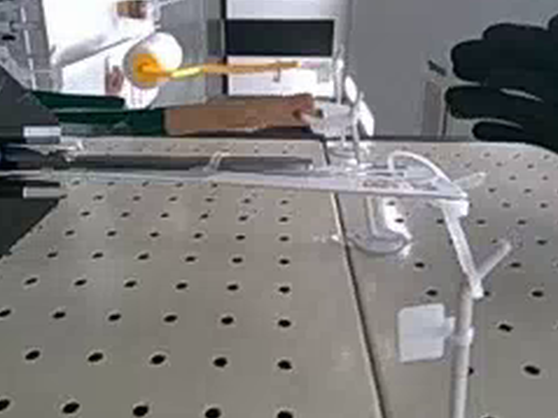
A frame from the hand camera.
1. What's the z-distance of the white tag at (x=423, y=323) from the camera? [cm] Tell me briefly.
The white tag at (x=423, y=323) appears at a camera distance of 14.6 cm.
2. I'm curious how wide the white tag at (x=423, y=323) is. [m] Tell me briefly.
The estimated width of the white tag at (x=423, y=323) is 0.015 m.
